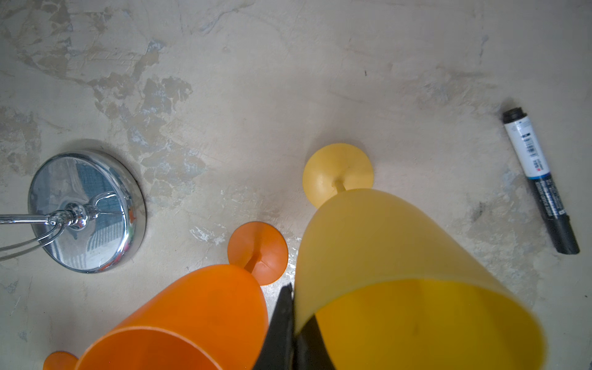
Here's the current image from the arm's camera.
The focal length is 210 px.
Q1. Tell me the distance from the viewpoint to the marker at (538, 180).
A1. The depth is 0.200 m.

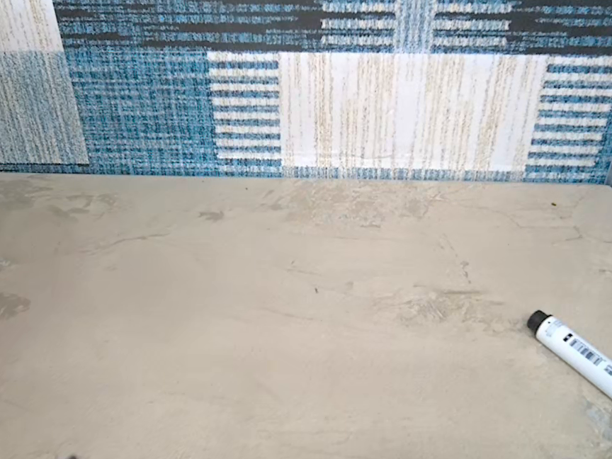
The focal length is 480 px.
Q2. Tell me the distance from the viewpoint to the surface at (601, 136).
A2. The depth is 0.474 m.

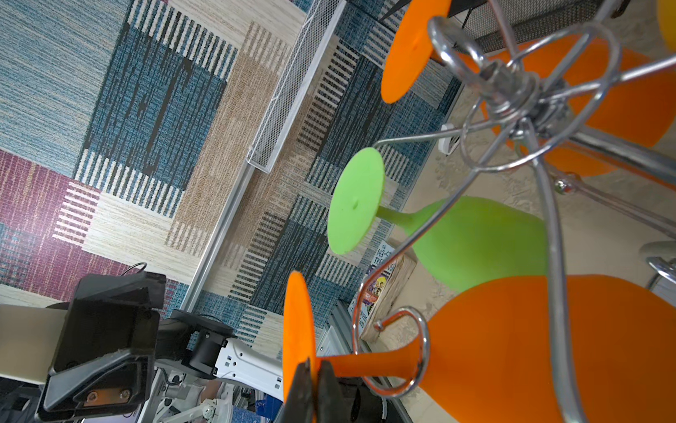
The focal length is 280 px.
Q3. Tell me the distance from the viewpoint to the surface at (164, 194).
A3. The depth is 0.618 m.

